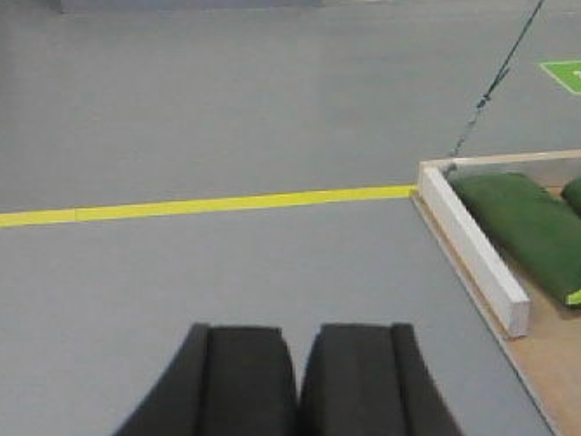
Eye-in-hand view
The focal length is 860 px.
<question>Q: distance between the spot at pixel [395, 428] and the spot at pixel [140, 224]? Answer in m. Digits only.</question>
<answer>1.76</answer>
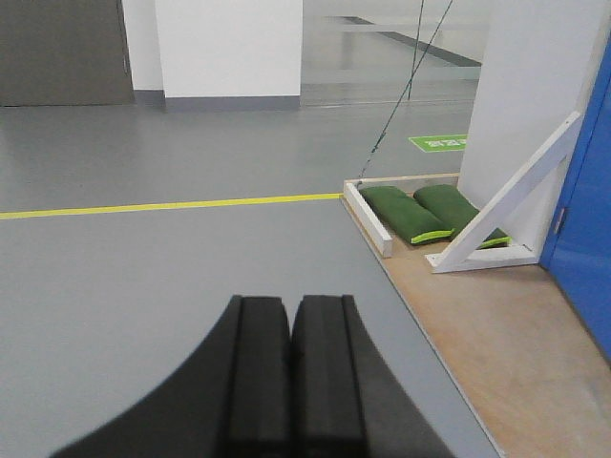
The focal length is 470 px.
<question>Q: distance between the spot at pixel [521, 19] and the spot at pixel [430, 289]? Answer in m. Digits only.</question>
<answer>1.00</answer>
